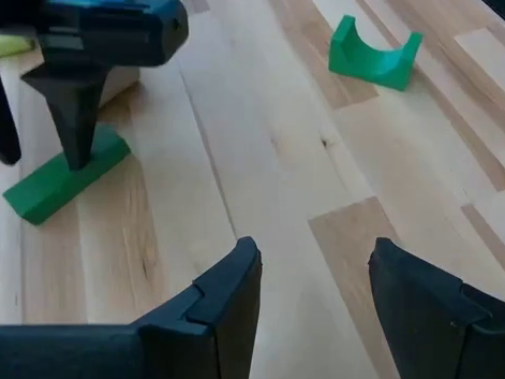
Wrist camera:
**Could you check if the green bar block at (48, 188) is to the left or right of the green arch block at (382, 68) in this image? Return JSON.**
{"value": "left"}

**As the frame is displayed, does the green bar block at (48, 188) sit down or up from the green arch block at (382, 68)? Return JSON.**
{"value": "down"}

